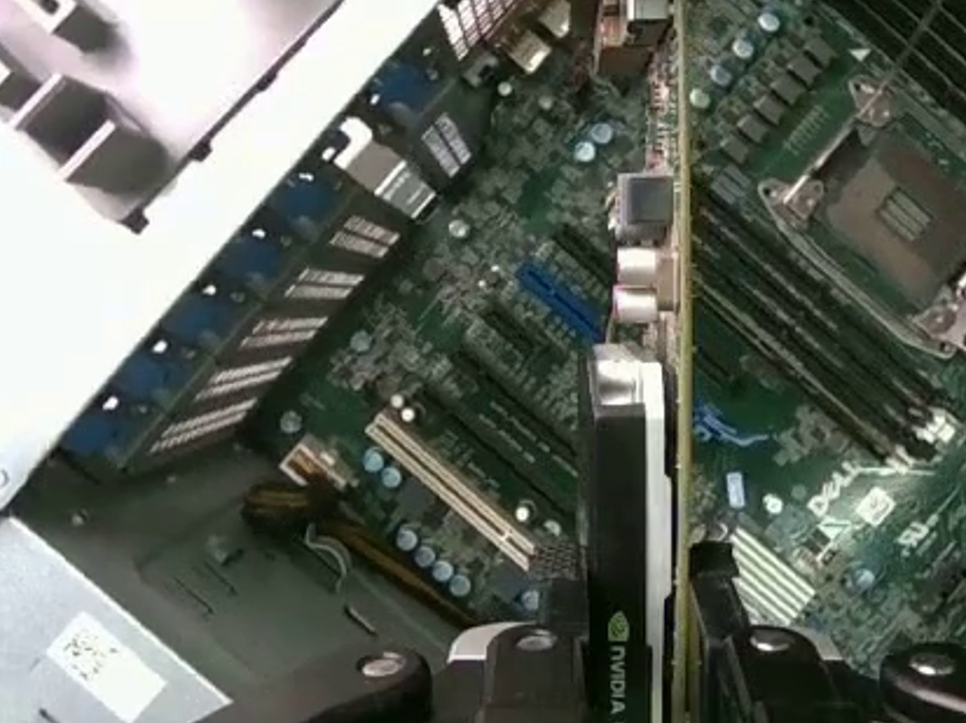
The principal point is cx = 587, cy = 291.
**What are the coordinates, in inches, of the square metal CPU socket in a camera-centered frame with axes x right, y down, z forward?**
(4.9, -1.3, 14.5)

